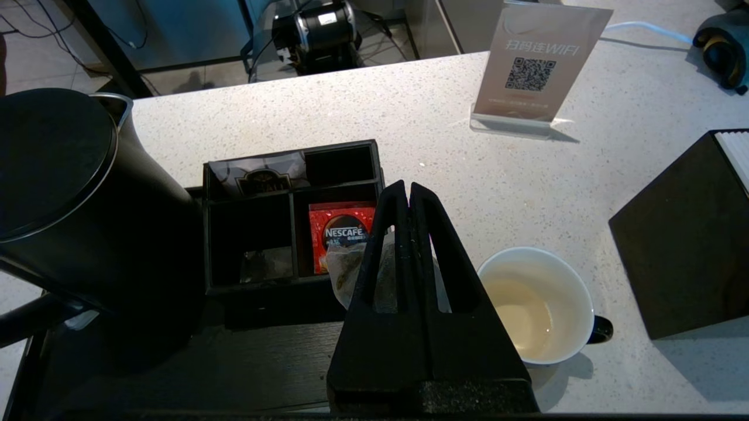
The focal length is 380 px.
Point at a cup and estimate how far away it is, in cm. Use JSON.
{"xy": [535, 303], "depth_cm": 33.7}
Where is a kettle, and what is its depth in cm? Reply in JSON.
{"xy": [70, 193], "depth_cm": 24.2}
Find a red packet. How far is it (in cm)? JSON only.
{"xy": [342, 233], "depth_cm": 36.1}
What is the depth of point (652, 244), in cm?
35.1
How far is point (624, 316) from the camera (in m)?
0.377
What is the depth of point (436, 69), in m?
0.533
